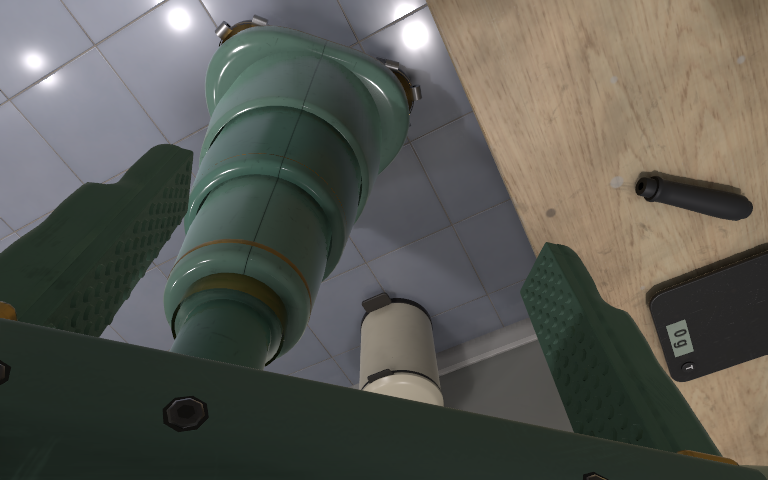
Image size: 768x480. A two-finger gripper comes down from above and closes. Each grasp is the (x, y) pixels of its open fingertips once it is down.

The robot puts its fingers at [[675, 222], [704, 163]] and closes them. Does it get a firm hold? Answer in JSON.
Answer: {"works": true}

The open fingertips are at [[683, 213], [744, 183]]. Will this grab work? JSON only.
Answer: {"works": true}

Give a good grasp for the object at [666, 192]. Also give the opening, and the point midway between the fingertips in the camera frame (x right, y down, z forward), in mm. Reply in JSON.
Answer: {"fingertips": [[679, 213], [701, 174]], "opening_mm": 49, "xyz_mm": [342, -51, 574]}

